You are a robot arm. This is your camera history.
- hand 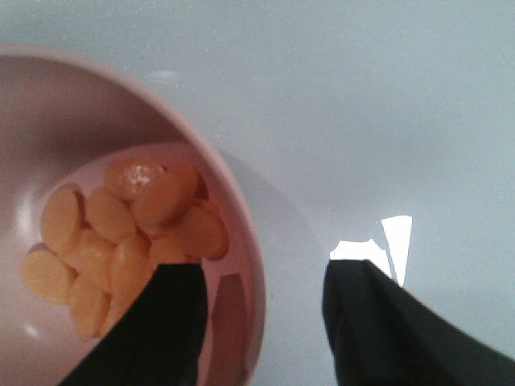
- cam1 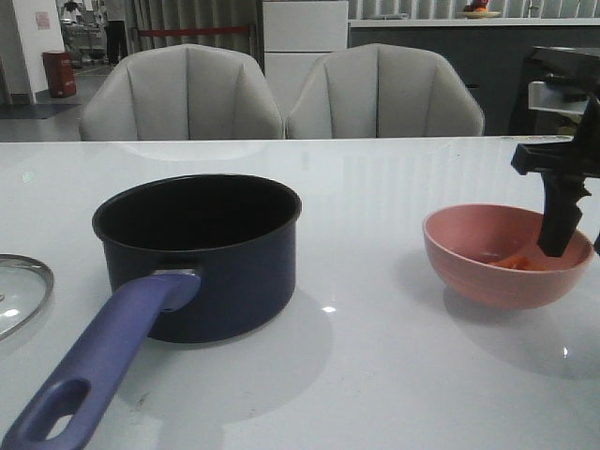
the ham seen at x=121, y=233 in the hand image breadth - 0.8 inches
